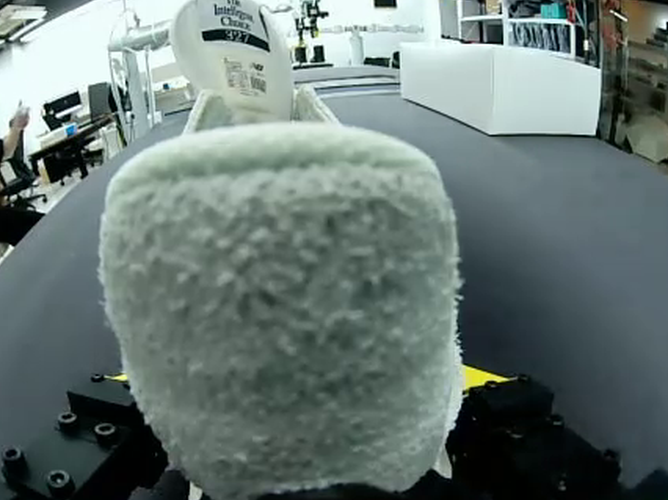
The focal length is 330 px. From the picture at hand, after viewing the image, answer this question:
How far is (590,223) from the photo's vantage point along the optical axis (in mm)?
229

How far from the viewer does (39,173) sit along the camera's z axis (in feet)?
11.11

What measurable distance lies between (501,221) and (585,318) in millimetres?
112

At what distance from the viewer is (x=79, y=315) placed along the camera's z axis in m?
0.17

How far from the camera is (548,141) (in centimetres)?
43.2

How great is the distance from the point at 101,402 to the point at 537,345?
17.9 centimetres

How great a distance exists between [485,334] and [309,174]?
0.14 meters

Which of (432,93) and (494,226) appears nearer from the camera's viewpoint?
(494,226)

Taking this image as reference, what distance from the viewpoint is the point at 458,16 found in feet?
12.26

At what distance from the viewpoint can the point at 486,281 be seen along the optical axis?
185 mm

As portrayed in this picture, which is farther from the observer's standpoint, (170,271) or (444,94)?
(444,94)

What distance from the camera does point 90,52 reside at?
3.18 metres

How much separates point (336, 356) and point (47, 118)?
497.9cm

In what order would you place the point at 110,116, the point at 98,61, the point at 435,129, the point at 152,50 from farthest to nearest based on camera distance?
the point at 98,61 > the point at 110,116 > the point at 152,50 > the point at 435,129

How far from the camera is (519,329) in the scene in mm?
150

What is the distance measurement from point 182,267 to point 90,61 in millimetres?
5514

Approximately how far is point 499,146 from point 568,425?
398 mm

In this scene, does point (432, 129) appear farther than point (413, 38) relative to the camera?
No

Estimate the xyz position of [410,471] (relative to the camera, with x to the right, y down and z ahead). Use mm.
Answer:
(17, 47, 58)

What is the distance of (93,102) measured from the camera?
160.8 cm

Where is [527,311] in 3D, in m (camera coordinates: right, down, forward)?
(0.109, 0.035, 0.160)

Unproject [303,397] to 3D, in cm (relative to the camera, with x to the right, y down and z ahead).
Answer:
(-0.5, 2.3, 4.9)

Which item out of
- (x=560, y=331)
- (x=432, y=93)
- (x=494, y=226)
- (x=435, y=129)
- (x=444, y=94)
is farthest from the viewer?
(x=432, y=93)
